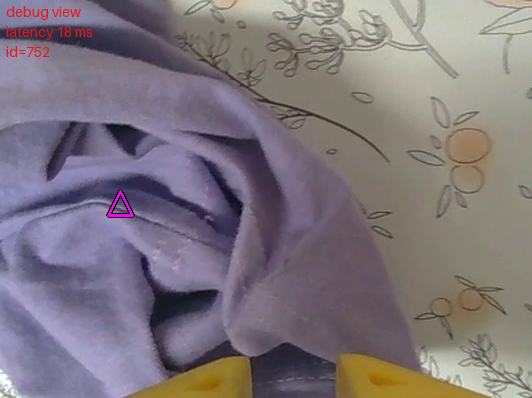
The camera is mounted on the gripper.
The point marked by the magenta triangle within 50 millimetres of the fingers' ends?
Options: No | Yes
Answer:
No
